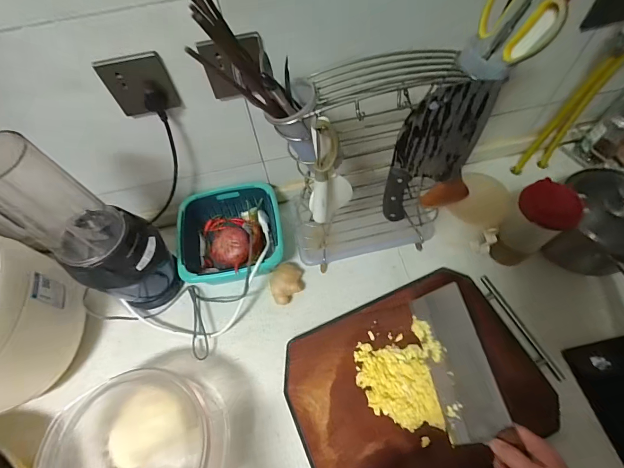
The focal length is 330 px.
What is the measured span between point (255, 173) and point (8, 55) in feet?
1.268

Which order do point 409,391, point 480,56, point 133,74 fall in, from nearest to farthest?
point 480,56, point 133,74, point 409,391

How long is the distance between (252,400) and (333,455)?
0.156 metres

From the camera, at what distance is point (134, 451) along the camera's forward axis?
1.594 ft

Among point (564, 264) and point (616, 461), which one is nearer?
point (616, 461)

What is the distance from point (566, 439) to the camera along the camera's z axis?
524 millimetres

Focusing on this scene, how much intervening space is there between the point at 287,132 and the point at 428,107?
0.164 m

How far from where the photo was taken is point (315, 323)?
61.6cm

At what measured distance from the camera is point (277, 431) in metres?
0.533

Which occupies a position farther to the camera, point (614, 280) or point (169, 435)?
point (614, 280)

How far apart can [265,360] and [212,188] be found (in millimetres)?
358

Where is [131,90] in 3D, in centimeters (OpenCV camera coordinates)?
(-26.2, -20.8, 48.1)

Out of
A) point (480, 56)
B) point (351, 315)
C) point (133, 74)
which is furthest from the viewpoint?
point (351, 315)

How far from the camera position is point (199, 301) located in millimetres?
655

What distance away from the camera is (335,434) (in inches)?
20.36

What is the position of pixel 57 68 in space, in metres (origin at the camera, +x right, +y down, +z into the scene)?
(-0.339, -0.221, 0.443)

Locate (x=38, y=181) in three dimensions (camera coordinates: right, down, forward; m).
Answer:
(-0.340, -0.065, 0.412)

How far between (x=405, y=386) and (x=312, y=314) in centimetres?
19.9

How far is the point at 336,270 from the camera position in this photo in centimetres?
67.4

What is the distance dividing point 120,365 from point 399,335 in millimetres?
526

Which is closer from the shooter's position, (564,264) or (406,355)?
(406,355)

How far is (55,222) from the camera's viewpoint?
0.516 meters

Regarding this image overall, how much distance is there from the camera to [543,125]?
0.651 m
